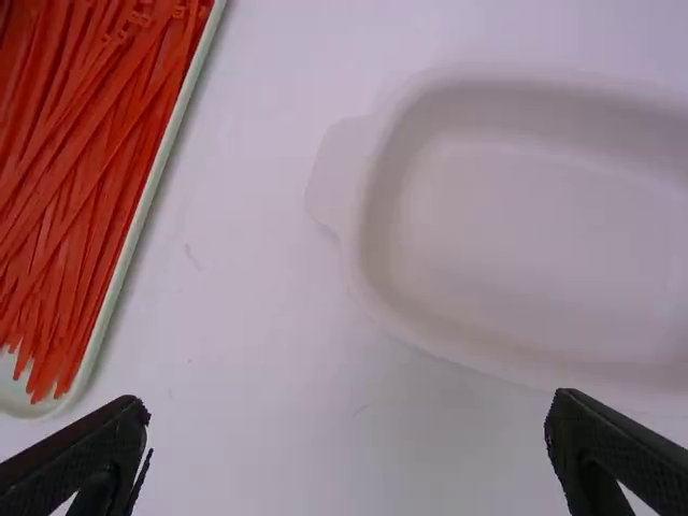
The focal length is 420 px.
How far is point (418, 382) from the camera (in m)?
0.23
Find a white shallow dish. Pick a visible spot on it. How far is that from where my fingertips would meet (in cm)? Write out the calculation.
Where the fingertips would meet: at (348, 417), depth ≈ 9.5 cm
White shallow dish: at (505, 210), depth ≈ 23.3 cm
Forward = object depth - fingertip depth = 23.3 - 9.5 = 13.8 cm
Right of the fingertips ≈ 8.8 cm
Down from the fingertips ≈ -6.4 cm
Total distance = √(forward² + right² + down²) = √(13.8² + 8.8² + (-6.4)²) = 17.6 cm
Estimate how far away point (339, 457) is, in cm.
22.5
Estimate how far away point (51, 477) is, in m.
0.07
